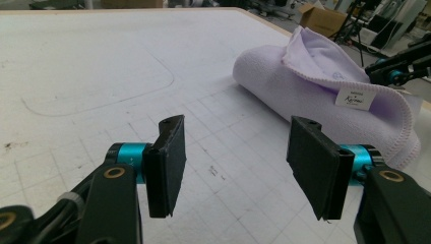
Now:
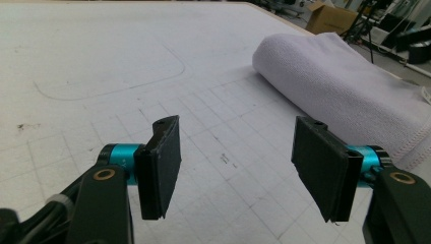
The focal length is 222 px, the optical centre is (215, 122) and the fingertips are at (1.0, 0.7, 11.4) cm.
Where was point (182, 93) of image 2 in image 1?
[171, 104]
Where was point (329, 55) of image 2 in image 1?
[319, 58]
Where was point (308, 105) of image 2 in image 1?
[294, 113]
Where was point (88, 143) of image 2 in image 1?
[77, 160]
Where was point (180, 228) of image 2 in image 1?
[169, 243]
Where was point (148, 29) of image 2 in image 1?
[138, 39]
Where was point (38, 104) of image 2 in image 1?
[25, 121]
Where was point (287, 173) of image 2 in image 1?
[274, 183]
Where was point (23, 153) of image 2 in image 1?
[11, 173]
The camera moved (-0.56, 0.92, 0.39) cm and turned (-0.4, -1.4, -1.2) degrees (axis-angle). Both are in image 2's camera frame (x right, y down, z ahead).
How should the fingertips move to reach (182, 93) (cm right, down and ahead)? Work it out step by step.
Same point in image 1: (171, 104)
Lens distortion: small
Corrected for the turn = (171, 104) rotated by (0.4, 1.4, 1.2) degrees = (177, 102)
Parallax in y = 102 - 93 = 9 px, too small to triangulate
Estimated depth ≈ 22.3 cm
Right of the camera = (x - centre x) · depth / focal length = (182 - 215) · 22.3 / 222 = -3.3 cm
Down from the camera = (y - centre y) · depth / focal length = (93 - 122) · 22.3 / 222 = -2.9 cm
From the fingertips = (right, down, depth) - fingertips = (-3.3, -2.9, 22.3) - (1.0, 0.7, 11.4) = (-4.3, -3.6, 10.9) cm
Would closing now pinch that exact spot? no
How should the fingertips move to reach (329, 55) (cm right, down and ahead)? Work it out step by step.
Same point in image 1: (319, 58)
Lens distortion: small
Corrected for the turn = (319, 58) rotated by (0.4, 1.4, 1.2) degrees = (327, 58)
Parallax in y = 58 - 55 = 3 px, too small to triangulate
Estimated depth ≈ 27.0 cm
Right of the camera = (x - centre x) · depth / focal length = (329 - 215) · 27.0 / 222 = 13.9 cm
Down from the camera = (y - centre y) · depth / focal length = (55 - 122) · 27.0 / 222 = -8.1 cm
From the fingertips = (right, down, depth) - fingertips = (13.9, -8.1, 27.0) - (1.0, 0.7, 11.4) = (12.9, -8.8, 15.6) cm
Would closing now pinch that exact spot? no
